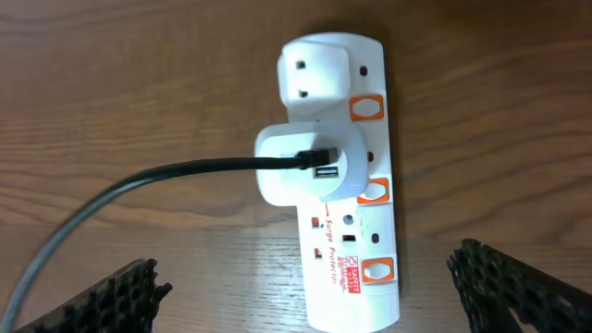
deeper of the socket at pixel 347,185 and the white plug at pixel 314,68: the white plug
depth of the white adapter at pixel 289,187: 17.5 cm
how much farther the spot at 391,307 is than the spot at 330,183: 3.6 cm
camera-to-spot at 380,188 distance: 19.6 cm
